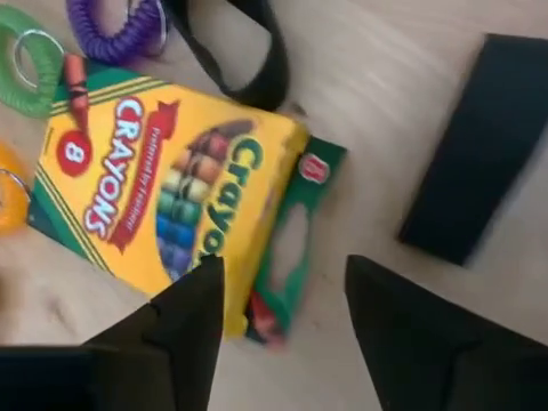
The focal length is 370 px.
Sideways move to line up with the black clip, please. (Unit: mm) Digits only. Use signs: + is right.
53
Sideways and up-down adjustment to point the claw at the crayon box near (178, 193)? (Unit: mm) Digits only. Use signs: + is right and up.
(-35, 15)
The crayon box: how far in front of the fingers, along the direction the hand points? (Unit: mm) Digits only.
27
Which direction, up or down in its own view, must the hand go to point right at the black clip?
up
